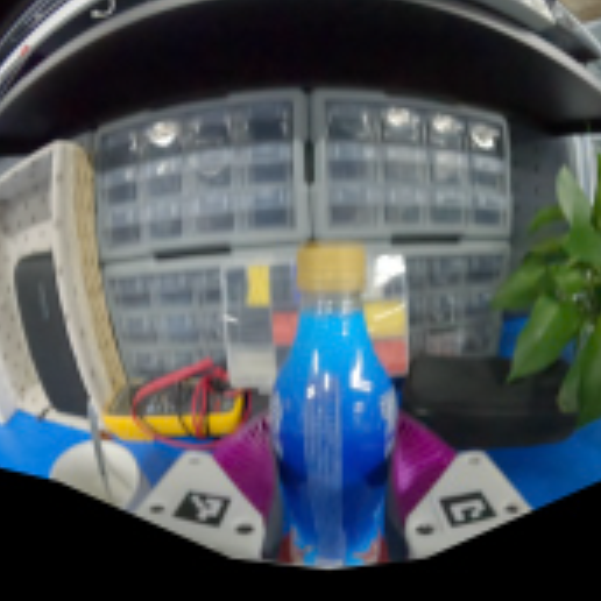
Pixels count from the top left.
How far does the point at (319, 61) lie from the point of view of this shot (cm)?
30.3 centimeters.
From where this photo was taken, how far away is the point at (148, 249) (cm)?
34.0 centimeters.
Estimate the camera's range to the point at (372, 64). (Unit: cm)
30.5 centimeters.
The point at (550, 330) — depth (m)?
0.200 meters.
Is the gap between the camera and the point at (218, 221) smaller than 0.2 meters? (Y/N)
N.
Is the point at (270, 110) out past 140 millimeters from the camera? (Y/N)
Y.
